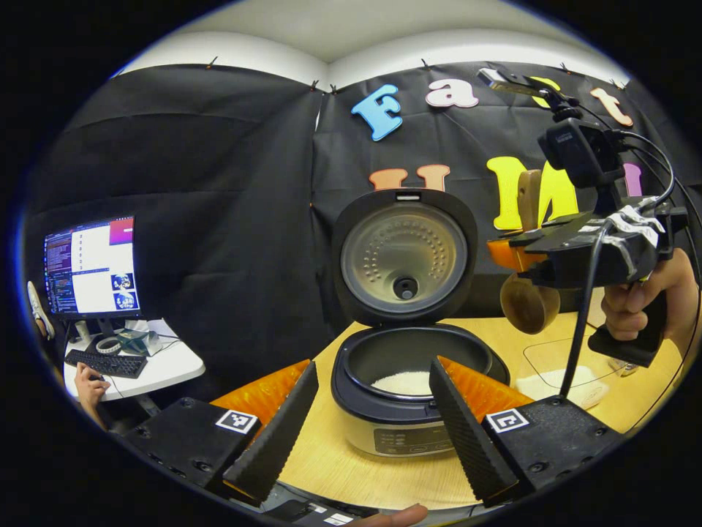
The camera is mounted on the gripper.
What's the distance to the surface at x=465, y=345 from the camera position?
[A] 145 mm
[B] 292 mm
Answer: [B] 292 mm
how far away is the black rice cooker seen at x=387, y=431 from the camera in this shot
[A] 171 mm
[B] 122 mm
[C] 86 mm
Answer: [A] 171 mm
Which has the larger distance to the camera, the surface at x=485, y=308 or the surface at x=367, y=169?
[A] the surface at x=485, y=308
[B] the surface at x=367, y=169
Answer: [B] the surface at x=367, y=169
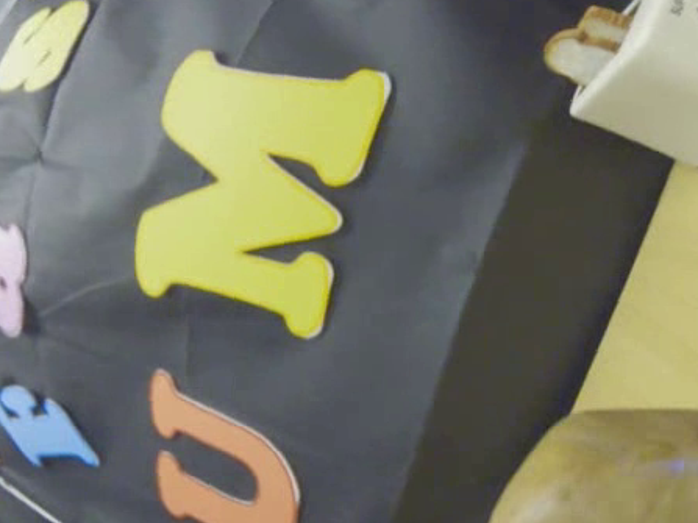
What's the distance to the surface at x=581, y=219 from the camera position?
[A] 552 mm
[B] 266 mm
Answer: [A] 552 mm
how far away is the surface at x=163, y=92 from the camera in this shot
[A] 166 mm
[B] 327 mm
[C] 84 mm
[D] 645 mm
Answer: [D] 645 mm
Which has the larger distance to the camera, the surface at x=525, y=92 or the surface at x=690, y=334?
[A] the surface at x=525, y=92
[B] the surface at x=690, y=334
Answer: [A] the surface at x=525, y=92
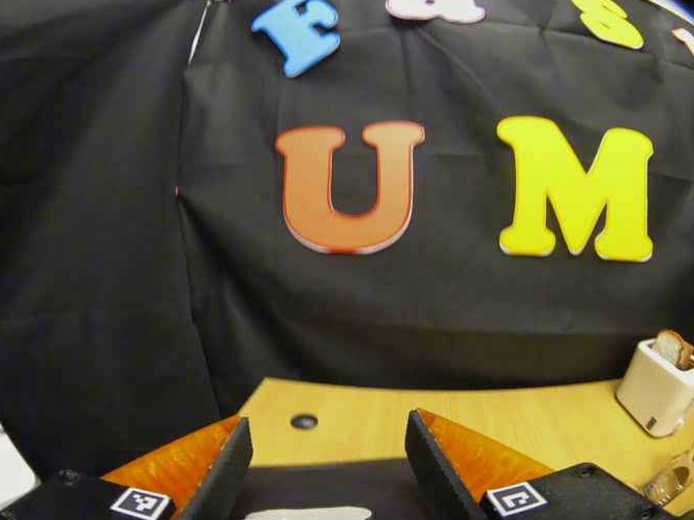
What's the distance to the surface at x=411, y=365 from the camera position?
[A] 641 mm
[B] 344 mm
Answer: [A] 641 mm
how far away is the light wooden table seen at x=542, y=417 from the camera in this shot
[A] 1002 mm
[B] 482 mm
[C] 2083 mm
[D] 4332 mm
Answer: [B] 482 mm
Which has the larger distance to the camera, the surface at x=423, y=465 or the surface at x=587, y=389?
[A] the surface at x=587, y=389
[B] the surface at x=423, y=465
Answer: [A] the surface at x=587, y=389
